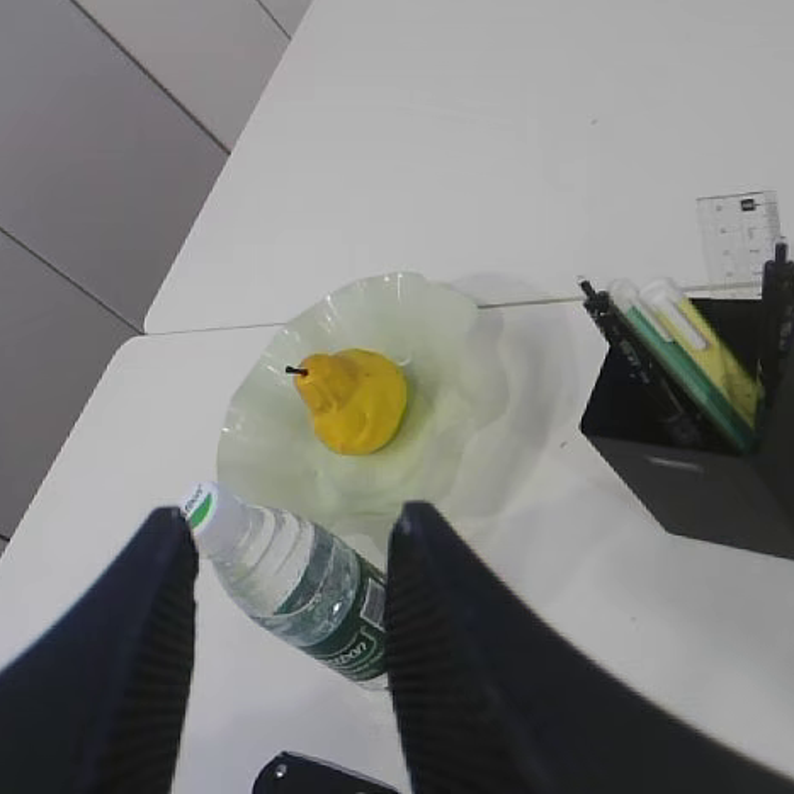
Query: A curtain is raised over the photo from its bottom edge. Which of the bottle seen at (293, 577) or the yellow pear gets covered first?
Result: The bottle.
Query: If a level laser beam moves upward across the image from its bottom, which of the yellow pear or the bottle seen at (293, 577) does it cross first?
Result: The bottle.
